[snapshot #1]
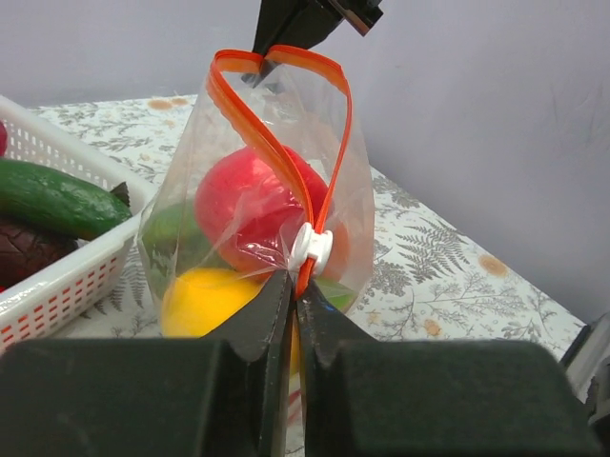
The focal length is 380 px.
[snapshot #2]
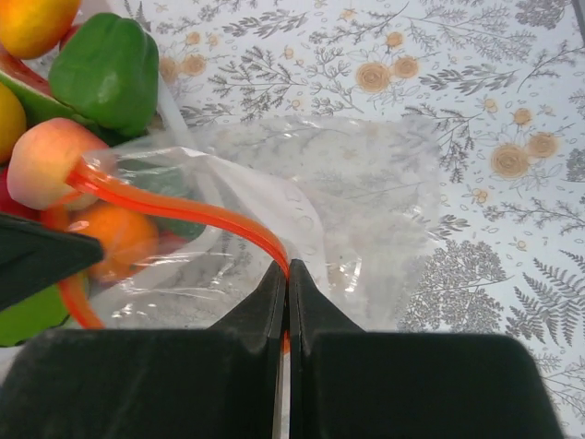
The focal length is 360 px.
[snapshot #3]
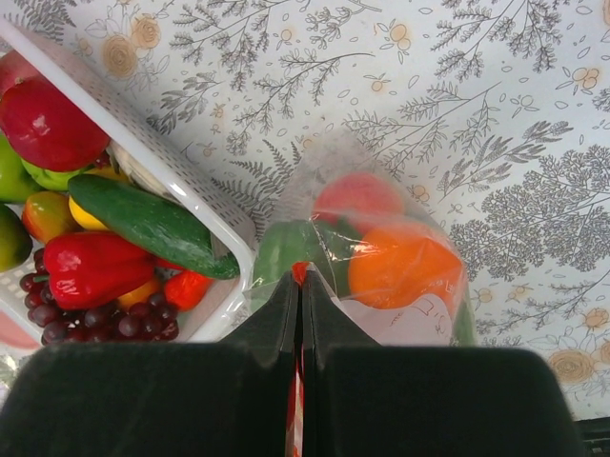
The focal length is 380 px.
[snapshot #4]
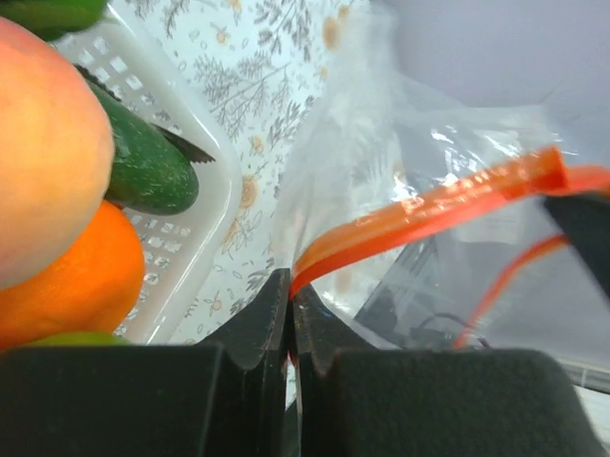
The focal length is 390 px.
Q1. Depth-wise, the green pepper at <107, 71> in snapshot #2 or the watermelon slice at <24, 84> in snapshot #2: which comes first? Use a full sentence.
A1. When the green pepper at <107, 71> in snapshot #2 and the watermelon slice at <24, 84> in snapshot #2 are compared by distance to the camera, the closer is the green pepper.

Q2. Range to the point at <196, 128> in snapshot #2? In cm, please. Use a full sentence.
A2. The point at <196, 128> in snapshot #2 has a depth from the camera of 43.9cm.

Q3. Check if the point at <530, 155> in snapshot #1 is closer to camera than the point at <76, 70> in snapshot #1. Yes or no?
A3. yes

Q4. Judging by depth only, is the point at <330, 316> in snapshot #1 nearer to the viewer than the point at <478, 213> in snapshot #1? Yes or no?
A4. yes

